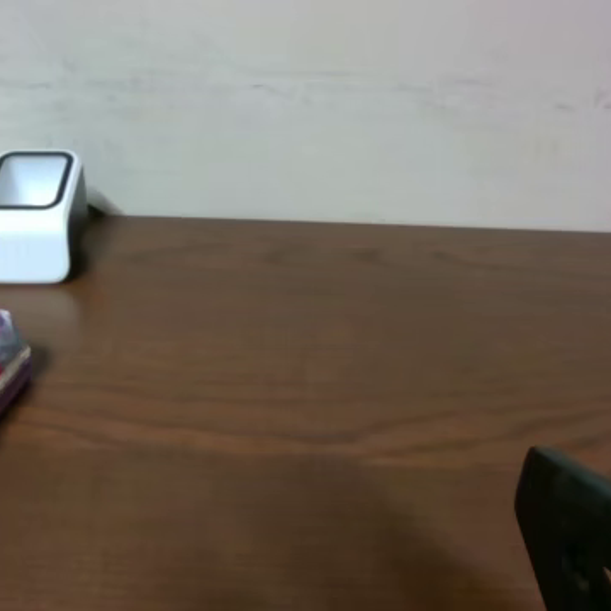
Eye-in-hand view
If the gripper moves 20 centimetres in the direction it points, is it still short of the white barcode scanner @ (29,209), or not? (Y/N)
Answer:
Y
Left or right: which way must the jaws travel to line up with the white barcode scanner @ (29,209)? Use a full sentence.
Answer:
To bring the tool in line with the white barcode scanner @ (29,209), nudge it left.
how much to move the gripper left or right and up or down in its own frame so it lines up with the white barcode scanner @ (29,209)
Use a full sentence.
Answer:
In the gripper's frame, pointing the fingers straight at the white barcode scanner @ (29,209) calls for a shift of 17.1 centimetres left and 4.8 centimetres down.
